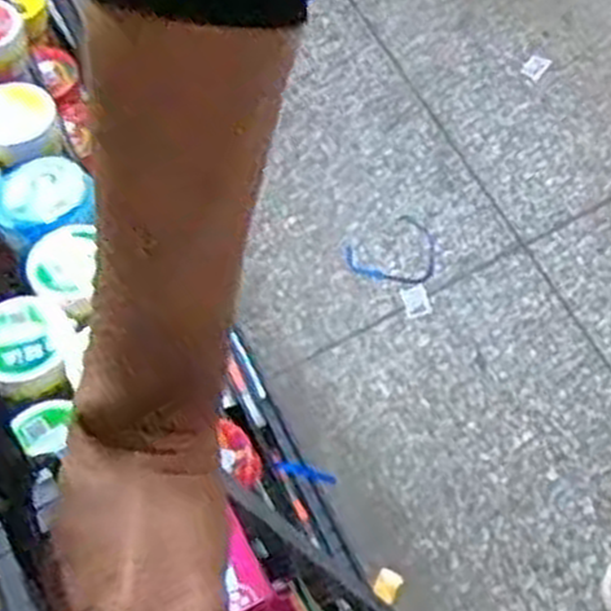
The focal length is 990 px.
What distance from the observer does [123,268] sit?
35.5 cm

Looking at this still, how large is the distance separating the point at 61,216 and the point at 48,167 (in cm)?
3.8

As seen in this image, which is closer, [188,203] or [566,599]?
[188,203]

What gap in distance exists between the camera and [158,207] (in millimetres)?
347

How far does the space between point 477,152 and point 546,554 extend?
60.2cm

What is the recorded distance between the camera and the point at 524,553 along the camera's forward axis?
121.2cm

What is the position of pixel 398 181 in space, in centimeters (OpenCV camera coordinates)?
(14.1, -18.8, 149.6)

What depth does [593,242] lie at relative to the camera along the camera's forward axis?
1.377 m

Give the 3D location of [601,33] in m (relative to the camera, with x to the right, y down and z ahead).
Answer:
(0.481, -0.444, 1.551)

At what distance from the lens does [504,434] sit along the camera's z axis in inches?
50.59

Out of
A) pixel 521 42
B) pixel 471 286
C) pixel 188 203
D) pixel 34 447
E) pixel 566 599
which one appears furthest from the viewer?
pixel 521 42

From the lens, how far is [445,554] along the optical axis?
123.5 cm

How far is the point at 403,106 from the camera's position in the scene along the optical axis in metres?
1.560

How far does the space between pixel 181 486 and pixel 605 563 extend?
92.6cm

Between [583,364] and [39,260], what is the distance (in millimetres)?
861

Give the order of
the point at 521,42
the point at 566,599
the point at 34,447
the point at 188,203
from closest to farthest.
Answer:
the point at 188,203 → the point at 34,447 → the point at 566,599 → the point at 521,42

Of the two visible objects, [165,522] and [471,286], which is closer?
[165,522]

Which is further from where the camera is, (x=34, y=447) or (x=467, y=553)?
(x=467, y=553)

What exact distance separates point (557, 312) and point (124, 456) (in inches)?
40.84

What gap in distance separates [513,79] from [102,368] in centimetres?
128.7

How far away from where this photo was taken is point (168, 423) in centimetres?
38.9

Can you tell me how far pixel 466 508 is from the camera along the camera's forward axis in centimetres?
125.7

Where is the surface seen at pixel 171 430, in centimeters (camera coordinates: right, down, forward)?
(-4.9, 4.6, 38.9)
